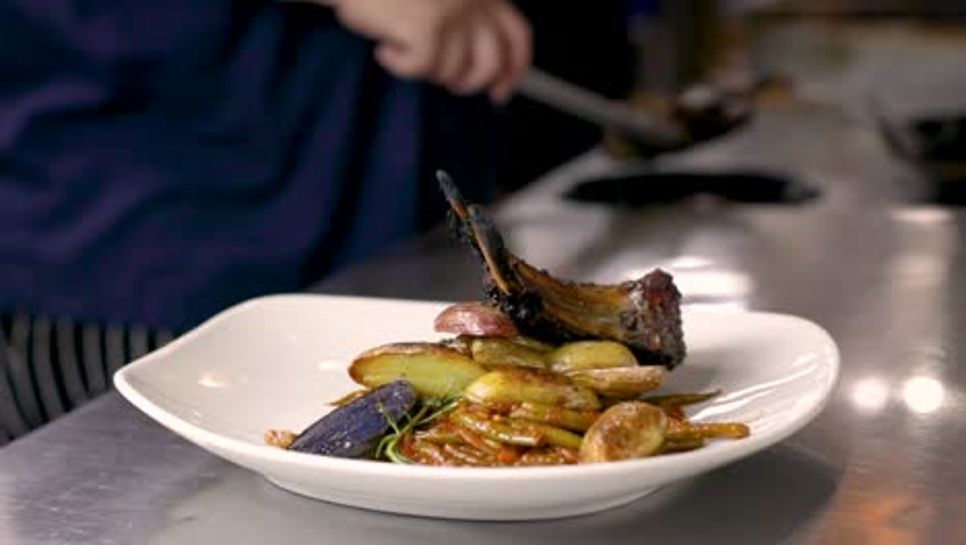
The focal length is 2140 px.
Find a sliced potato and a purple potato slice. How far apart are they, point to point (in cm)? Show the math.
Sliced potato: pixel (417, 368), depth ~ 84.1 cm
Purple potato slice: pixel (358, 422), depth ~ 81.4 cm
Gap in the image plane ~ 2.9 cm
Depth gap = 84.1 - 81.4 = 2.7 cm
Total distance = sqrt(gap in the image plane**2 + depth gap**2) = sqrt(2.9**2 + 2.7**2) = 4.0 cm
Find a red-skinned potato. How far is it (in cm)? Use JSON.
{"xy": [475, 321], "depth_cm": 86.8}
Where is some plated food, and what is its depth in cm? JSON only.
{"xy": [523, 376], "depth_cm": 82.3}
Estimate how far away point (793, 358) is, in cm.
90.0
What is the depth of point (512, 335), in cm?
86.7
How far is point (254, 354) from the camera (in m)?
0.951
